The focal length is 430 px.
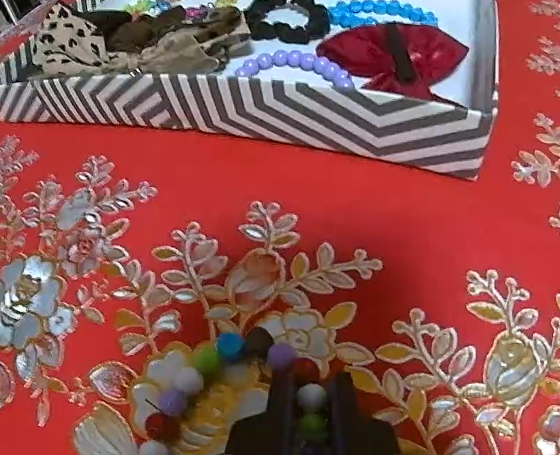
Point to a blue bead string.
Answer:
(382, 9)

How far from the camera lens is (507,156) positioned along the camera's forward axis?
173mm

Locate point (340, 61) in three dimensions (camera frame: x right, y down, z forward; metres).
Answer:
(0.032, -0.092, 0.219)

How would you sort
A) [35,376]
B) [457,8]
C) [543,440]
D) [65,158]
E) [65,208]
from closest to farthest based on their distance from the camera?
[543,440] < [35,376] < [65,208] < [65,158] < [457,8]

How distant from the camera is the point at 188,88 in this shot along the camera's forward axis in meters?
0.183

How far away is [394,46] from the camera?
19.5 cm

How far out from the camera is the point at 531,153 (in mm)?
173

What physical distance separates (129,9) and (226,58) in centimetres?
15.9

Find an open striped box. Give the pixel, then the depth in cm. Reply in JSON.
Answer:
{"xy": [268, 114], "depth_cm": 17.9}

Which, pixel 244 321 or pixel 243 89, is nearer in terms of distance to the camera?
pixel 244 321

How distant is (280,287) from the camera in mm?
151

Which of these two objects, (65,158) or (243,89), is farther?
(65,158)

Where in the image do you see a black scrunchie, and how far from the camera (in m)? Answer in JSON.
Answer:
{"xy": [285, 13], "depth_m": 0.280}

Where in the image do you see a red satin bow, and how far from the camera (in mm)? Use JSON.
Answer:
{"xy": [385, 58], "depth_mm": 201}

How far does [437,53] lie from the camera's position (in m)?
0.198

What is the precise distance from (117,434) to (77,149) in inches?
6.56

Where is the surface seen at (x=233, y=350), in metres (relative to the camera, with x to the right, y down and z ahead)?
(-0.016, 0.040, 0.133)

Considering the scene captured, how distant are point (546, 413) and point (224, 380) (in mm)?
109

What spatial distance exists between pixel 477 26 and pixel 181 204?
225 mm

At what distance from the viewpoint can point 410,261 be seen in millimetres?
149

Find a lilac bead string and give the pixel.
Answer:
(295, 60)

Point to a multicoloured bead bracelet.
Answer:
(192, 382)

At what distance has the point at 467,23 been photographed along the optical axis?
248 mm
